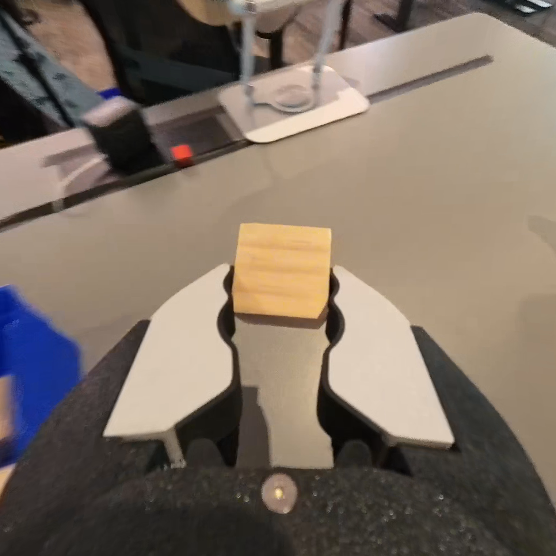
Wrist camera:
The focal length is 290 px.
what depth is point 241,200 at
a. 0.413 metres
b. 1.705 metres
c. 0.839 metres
a
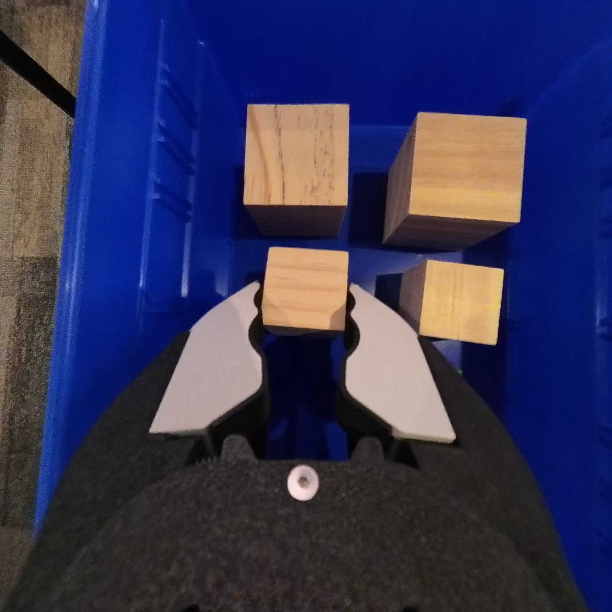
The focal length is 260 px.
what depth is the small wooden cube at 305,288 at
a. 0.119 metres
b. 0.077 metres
a
